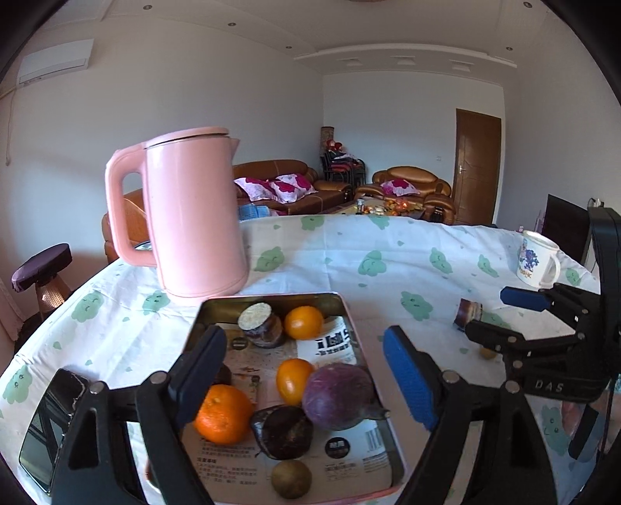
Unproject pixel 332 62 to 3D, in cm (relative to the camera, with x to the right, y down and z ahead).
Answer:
(51.4, -360.8, 305.0)

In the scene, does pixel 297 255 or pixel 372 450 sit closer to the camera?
pixel 372 450

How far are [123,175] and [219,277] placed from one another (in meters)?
0.193

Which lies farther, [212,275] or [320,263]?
[320,263]

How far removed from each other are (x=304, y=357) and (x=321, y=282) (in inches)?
5.61

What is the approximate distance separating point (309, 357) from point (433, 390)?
169 mm

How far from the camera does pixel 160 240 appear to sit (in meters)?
0.267

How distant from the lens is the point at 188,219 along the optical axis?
265mm

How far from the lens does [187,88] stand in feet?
6.017

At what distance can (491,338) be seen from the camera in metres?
0.127

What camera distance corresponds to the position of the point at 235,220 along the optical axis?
1.034ft

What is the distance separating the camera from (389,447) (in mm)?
113

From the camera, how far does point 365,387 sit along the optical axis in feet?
0.447

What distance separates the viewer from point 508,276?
0.356 m

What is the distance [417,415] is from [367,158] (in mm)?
4583

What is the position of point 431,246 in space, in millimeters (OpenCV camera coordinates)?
(251, -39, 422)

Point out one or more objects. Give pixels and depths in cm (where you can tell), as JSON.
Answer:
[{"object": "small brown fruit", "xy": [291, 479]}, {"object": "phone", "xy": [51, 424]}, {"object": "purple round fruit", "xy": [338, 394], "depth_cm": 12.9}, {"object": "pink tin box", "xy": [337, 342], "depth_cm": 23.4}, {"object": "white printed mug", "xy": [538, 258]}, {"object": "pink kettle", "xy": [194, 218], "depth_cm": 26.7}]

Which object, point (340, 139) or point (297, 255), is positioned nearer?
point (297, 255)
